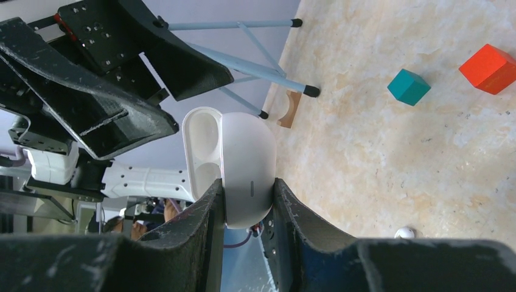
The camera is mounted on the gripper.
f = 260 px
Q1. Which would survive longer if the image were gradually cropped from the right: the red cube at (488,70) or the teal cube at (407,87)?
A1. The teal cube.

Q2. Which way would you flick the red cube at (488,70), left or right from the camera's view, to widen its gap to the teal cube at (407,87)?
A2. Right.

